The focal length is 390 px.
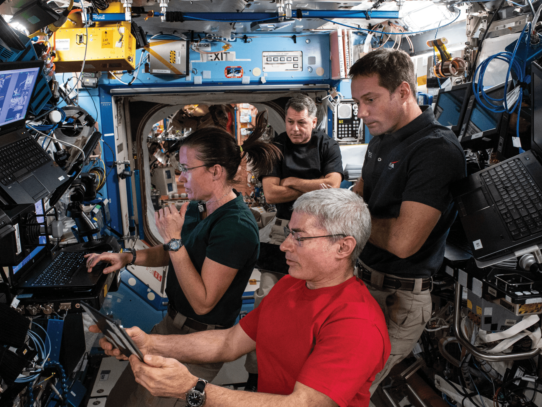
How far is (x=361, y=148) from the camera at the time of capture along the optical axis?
160 inches

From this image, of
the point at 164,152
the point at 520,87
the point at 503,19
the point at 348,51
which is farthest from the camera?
the point at 164,152

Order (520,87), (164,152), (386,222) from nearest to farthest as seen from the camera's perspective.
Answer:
(386,222)
(520,87)
(164,152)

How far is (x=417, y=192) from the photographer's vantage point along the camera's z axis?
5.27ft

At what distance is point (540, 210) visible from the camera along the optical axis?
1573 mm

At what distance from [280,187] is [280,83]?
1.45 m

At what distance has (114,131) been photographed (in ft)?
12.9

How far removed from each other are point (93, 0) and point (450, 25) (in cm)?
289

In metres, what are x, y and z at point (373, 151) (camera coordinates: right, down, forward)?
(0.56, -0.28, 2.12)

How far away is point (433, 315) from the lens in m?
2.74

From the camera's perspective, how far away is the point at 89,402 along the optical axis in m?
2.77

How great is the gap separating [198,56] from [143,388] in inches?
121

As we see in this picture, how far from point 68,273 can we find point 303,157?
1883 millimetres

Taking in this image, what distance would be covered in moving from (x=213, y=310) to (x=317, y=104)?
314 cm

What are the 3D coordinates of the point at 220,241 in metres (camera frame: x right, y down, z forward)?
(-0.22, 0.16, 1.67)

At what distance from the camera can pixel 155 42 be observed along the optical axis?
3.65 m

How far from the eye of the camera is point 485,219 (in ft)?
5.57

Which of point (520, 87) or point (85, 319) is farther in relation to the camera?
point (85, 319)

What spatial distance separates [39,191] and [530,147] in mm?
2658

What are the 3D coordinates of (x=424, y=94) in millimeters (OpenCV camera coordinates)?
(1368, -968, 3519)

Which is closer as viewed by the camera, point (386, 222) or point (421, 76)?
point (386, 222)

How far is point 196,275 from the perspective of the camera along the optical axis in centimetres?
168

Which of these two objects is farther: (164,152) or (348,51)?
(164,152)
